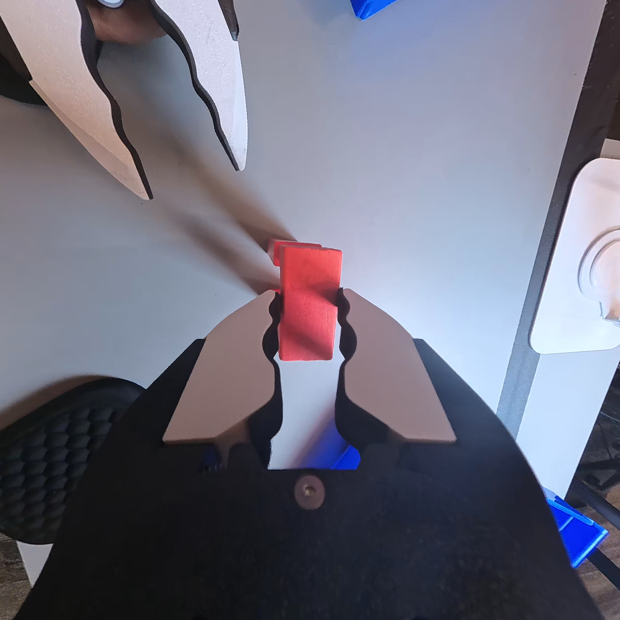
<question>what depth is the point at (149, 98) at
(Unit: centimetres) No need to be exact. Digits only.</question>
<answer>19</answer>
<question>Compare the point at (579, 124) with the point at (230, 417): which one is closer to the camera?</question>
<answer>point at (230, 417)</answer>
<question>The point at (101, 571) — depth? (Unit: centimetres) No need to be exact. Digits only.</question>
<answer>4</answer>
